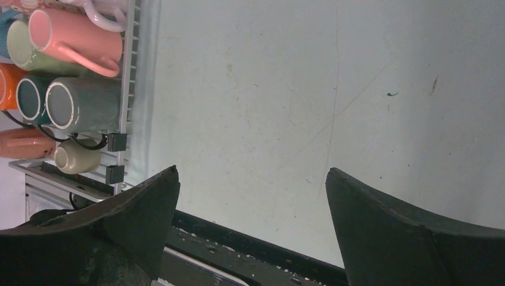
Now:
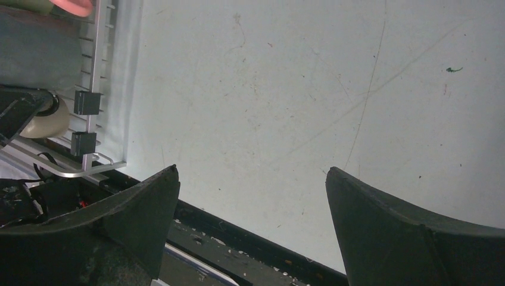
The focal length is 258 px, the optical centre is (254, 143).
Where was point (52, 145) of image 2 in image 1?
[83, 181]
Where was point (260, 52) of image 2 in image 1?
[249, 92]
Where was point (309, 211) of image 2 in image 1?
[300, 214]
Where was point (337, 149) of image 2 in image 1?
[315, 162]
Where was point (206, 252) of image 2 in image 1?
[219, 260]
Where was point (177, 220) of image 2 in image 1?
[192, 234]
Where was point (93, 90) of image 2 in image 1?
[121, 131]
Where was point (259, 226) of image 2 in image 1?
[261, 231]
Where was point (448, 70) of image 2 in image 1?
[388, 94]
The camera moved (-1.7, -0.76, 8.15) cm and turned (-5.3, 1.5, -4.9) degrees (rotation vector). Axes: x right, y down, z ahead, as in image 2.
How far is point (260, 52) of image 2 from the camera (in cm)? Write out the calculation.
Match in image 1: (249, 92)
Lens distortion: small
Corrected for the turn = (249, 92) rotated by (5.3, -1.5, 4.9) degrees = (248, 66)
Shift in y = 66 - 52 = 14 px
Pixels from centre = 66 - 143 = -77 px
Depth = (focal length · move down - pixels from centre · move ahead) / shift = (258 · (-0.76) - (-77) · 8.15) / 14 = (-196.08 - (-627.55)) / 14 = 431.47 / 14 = 30.8 cm
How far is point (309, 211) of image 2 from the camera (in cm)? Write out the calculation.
Match in image 1: (300, 214)
Lens distortion: small
Corrected for the turn = (300, 214) rotated by (5.3, -1.5, 4.9) degrees = (287, 192)
Shift in x = 287 - 309 = -22 px
Pixels from centre = 287 - 254 = 33 px
Depth = (focal length · move right - pixels from centre · move ahead) / shift = (258 · (-1.7) - 33 · 8.15) / (-22) = (-438.6 - 268.95) / (-22) = -707.55 / (-22) = 32.2 cm
